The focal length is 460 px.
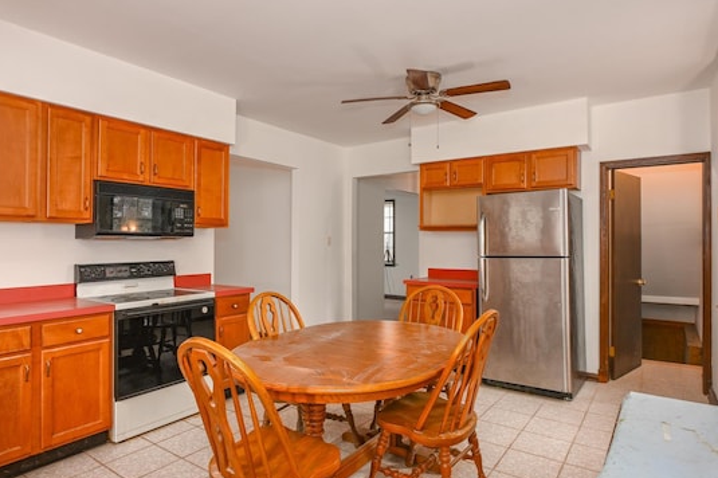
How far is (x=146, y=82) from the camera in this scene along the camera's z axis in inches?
130

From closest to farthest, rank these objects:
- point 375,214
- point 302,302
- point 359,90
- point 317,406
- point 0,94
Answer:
1. point 317,406
2. point 0,94
3. point 359,90
4. point 302,302
5. point 375,214

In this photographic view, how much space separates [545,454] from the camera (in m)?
2.75

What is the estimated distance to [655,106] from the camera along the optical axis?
12.9 feet

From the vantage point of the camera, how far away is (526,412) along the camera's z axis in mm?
3422

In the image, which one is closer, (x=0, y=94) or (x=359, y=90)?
(x=0, y=94)

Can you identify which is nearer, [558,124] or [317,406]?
[317,406]

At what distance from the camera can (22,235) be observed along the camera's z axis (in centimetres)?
292

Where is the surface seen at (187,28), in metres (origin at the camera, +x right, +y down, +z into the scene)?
(-1.02, -1.24, 2.67)

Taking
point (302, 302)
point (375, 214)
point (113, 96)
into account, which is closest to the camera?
point (113, 96)

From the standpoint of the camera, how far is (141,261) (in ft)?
11.7

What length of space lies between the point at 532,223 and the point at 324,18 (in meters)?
2.33

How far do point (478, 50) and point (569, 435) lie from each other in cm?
258

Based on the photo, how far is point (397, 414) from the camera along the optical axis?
218 centimetres

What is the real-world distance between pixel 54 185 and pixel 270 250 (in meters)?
2.73

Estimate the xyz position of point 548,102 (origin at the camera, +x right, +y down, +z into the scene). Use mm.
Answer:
(1652, -1191, 3995)

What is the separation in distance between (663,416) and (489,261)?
2176mm

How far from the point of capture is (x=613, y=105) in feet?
13.5

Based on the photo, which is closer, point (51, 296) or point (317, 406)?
point (317, 406)

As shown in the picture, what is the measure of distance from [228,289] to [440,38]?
2.41 meters

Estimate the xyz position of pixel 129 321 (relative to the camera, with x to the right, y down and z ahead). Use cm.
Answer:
(-146, 53, 289)

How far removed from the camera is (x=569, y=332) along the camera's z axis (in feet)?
12.1

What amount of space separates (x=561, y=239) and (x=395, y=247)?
20.5 ft
